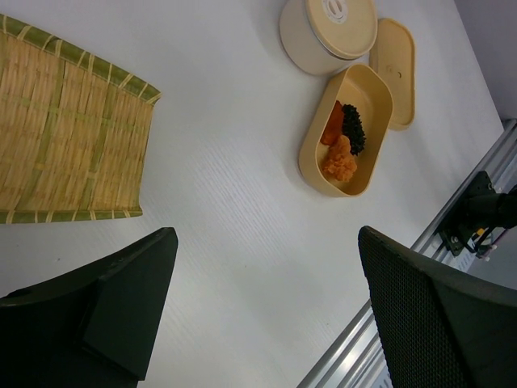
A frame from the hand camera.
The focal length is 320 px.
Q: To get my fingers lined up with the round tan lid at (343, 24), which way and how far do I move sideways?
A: Right by 9.7 centimetres
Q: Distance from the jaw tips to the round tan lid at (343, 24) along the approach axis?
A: 33.2 centimetres
